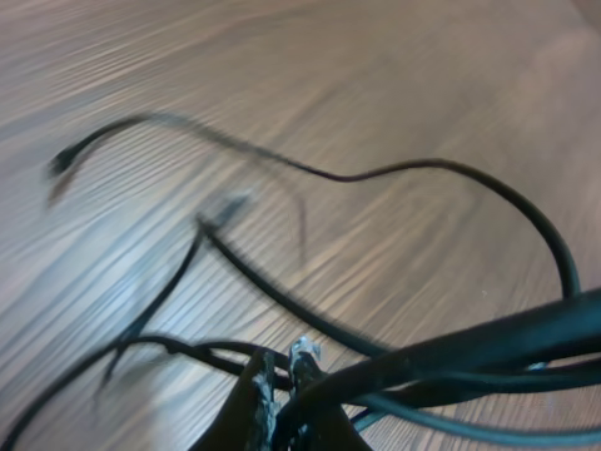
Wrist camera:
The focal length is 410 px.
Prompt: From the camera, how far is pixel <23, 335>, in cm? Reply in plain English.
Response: The depth of pixel <23, 335> is 24.3 centimetres.

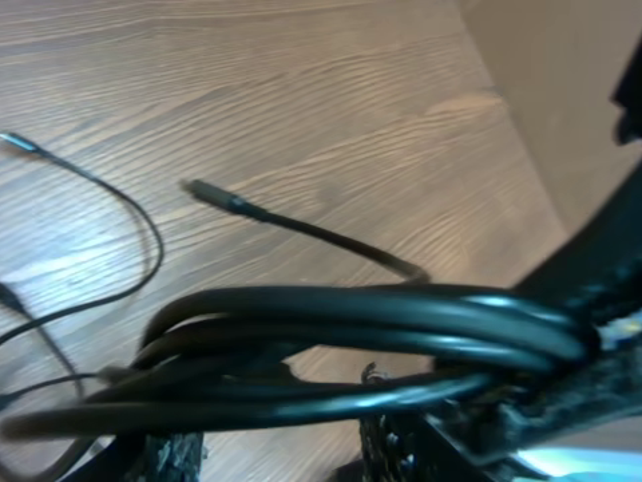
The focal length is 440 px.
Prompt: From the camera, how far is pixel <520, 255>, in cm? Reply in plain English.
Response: The depth of pixel <520, 255> is 81.4 centimetres.

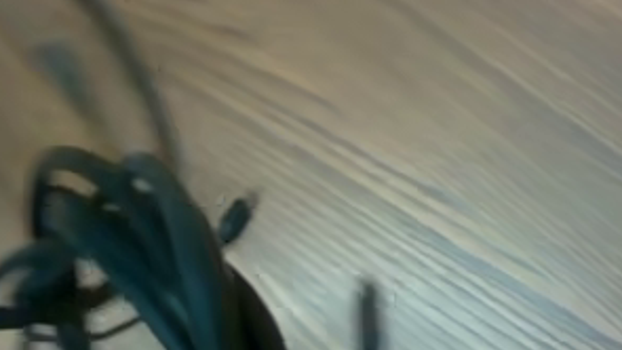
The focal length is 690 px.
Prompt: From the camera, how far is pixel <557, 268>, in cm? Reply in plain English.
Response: The depth of pixel <557, 268> is 44.4 centimetres.

